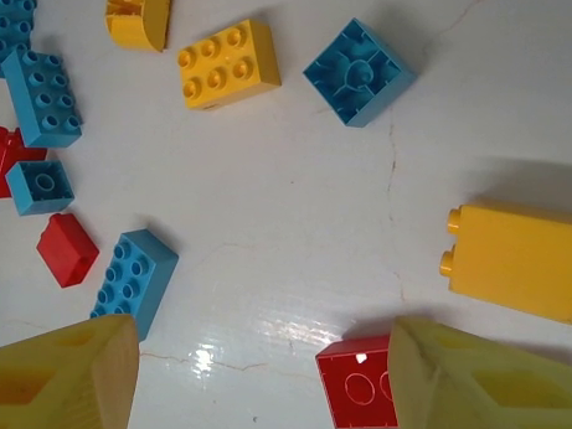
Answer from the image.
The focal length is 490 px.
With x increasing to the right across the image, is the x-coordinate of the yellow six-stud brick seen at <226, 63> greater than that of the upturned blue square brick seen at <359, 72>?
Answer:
no
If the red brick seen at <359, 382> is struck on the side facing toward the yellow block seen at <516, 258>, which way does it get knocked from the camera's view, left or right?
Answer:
left
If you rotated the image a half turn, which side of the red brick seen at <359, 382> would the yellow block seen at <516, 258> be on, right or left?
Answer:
left
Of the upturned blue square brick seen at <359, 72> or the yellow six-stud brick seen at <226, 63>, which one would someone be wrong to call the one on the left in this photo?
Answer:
the upturned blue square brick
